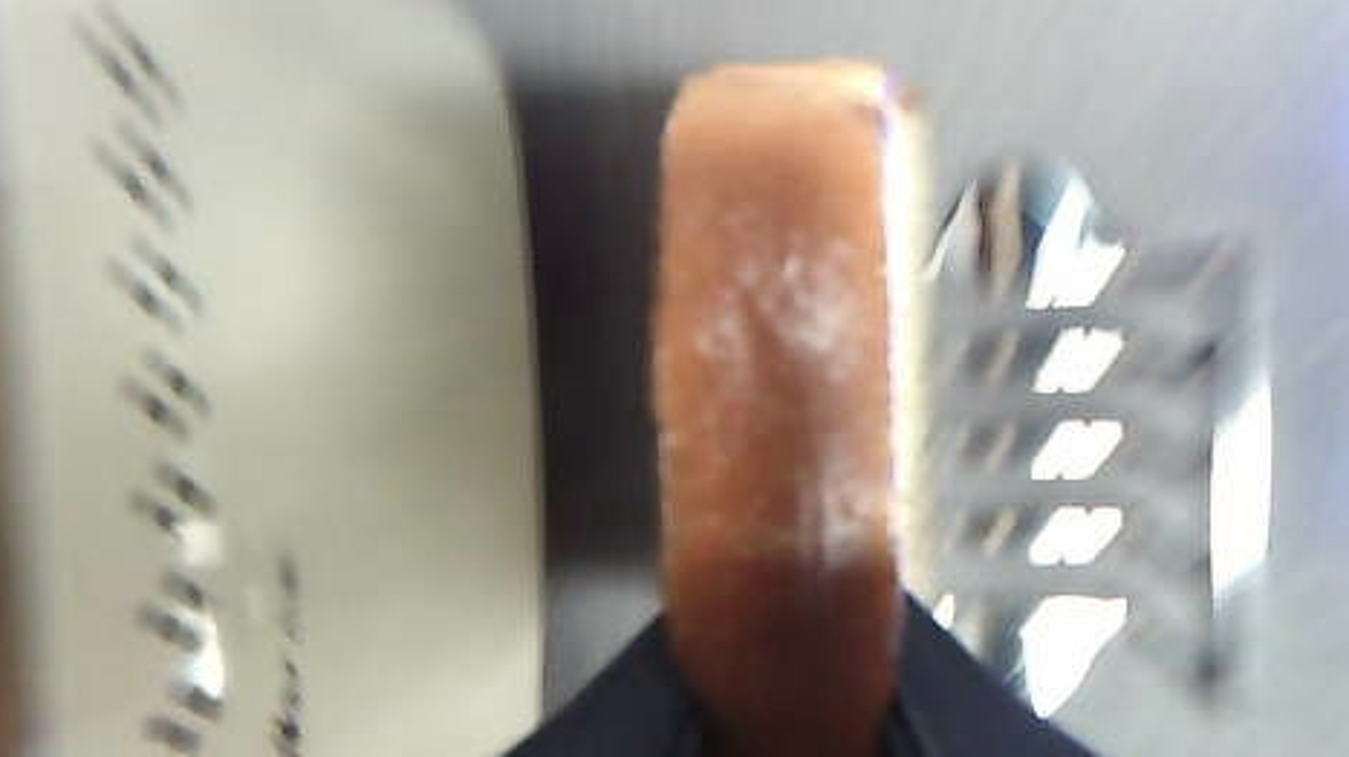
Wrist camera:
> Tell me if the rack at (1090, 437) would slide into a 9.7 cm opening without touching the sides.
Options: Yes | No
Yes
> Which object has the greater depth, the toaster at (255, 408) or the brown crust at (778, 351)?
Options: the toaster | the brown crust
the toaster
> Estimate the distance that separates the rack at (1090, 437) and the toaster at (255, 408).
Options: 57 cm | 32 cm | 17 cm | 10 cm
17 cm
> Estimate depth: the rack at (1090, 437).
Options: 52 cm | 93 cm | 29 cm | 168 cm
29 cm
